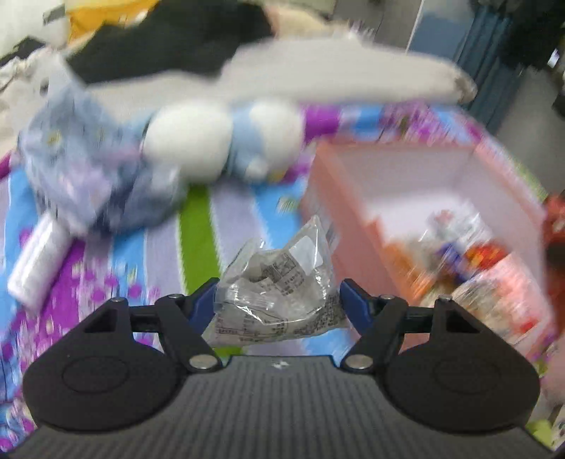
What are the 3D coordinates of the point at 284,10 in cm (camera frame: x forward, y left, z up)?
(84.9, -1.1, 89.2)

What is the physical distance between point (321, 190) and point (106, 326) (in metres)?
0.259

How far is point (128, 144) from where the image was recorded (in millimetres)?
321

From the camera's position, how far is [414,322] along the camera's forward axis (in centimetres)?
8.9

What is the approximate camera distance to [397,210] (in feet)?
1.299

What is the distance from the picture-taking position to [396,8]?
4.441ft

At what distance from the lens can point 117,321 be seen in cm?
7.1

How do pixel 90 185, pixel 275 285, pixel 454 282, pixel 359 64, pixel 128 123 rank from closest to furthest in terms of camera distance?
pixel 275 285 < pixel 90 185 < pixel 454 282 < pixel 128 123 < pixel 359 64

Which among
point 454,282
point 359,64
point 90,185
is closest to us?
point 90,185

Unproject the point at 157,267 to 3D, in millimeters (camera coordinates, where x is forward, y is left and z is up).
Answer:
(286, 148, -54)

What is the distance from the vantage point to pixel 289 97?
472 millimetres

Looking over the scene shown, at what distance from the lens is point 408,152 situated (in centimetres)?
33.5

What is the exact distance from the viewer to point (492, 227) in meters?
0.374

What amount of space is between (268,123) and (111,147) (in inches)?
8.81

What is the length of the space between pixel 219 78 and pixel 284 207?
1.201ft

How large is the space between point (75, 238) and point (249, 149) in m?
0.276

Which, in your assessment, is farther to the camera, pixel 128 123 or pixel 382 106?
pixel 382 106

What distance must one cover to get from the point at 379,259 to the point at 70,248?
37.8 centimetres

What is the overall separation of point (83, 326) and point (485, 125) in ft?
8.724

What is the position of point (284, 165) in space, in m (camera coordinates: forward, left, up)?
(0.369, -0.003, 0.079)

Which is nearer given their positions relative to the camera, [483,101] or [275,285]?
[275,285]

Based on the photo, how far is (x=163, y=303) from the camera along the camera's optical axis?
90 millimetres

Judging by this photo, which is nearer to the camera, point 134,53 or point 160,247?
point 160,247
